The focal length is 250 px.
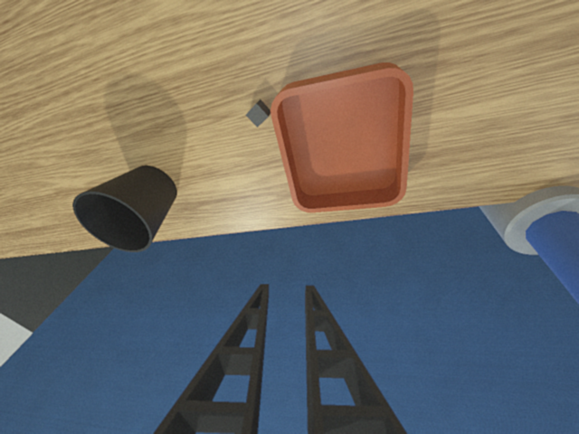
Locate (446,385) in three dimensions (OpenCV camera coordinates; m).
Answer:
(0.282, 0.303, 0.452)

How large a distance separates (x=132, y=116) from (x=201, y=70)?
10.9cm

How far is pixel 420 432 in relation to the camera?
413 millimetres

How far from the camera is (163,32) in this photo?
24.0cm

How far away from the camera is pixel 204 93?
26.9cm

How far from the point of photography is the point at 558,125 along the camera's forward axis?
238 mm

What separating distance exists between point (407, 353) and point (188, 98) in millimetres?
585

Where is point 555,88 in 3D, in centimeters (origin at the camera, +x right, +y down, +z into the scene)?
(23.4, -11.3, 22.1)

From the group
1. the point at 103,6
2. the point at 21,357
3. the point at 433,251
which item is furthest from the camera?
the point at 21,357

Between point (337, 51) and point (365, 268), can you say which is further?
point (365, 268)

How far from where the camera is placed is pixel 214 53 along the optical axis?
9.63 inches

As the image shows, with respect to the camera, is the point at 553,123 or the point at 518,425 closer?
the point at 553,123

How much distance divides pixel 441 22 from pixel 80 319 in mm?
1159

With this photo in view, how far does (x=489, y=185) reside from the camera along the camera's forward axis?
285mm

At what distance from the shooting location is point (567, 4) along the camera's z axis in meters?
0.189

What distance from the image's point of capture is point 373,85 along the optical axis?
0.782 ft

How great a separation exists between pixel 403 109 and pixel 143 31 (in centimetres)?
25.7
